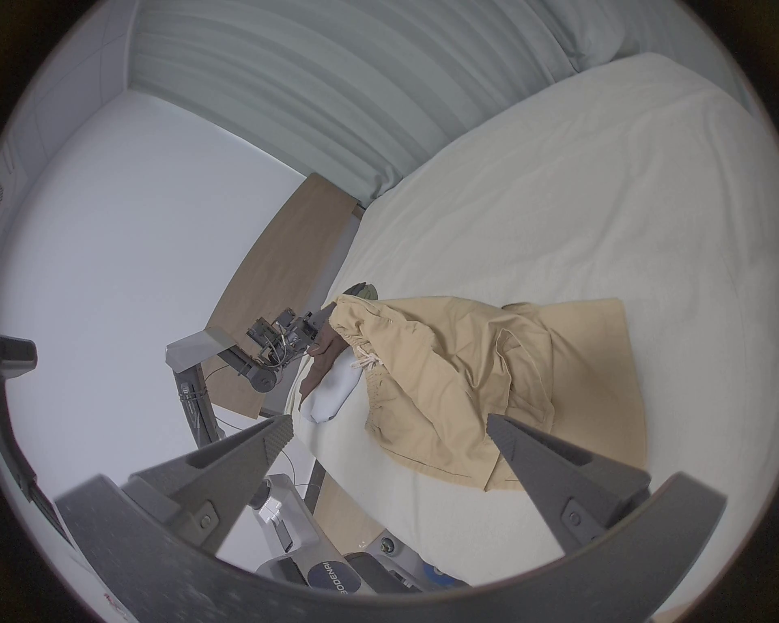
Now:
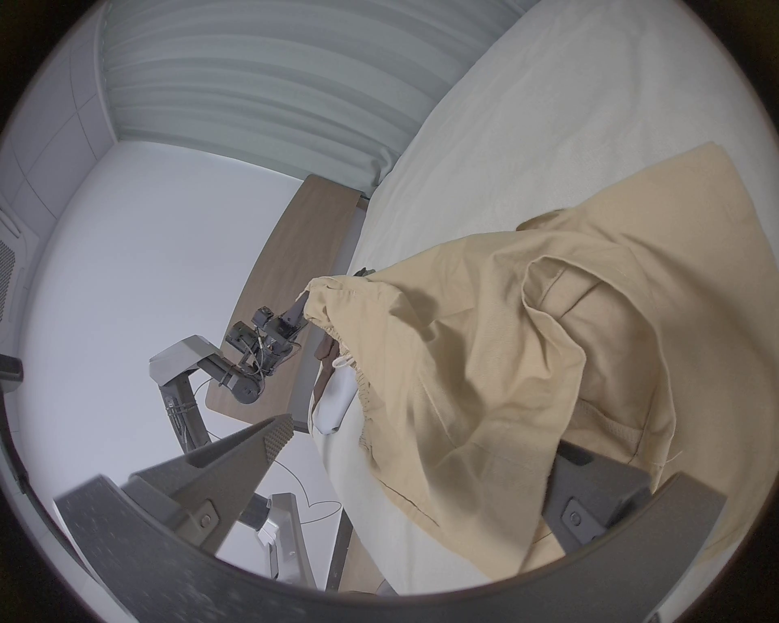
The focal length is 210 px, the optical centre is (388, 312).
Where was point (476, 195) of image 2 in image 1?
[476, 263]
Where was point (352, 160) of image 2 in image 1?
[358, 170]
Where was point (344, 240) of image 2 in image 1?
[336, 244]
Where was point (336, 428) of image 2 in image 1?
[332, 417]
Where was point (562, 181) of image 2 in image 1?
[533, 282]
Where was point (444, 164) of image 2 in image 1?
[452, 218]
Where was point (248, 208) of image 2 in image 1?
[248, 193]
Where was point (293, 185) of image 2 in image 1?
[296, 179]
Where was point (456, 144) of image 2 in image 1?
[465, 204]
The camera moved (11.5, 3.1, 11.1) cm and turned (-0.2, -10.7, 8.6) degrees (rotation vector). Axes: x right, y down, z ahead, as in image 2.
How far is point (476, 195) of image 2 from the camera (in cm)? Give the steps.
In image 1: (476, 263)
Lens distortion: too large to triangulate
Depth by eye ≈ 26.1 cm
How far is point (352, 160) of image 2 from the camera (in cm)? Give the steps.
In image 1: (358, 170)
Lens distortion: too large to triangulate
Depth by eye ≈ 109.8 cm
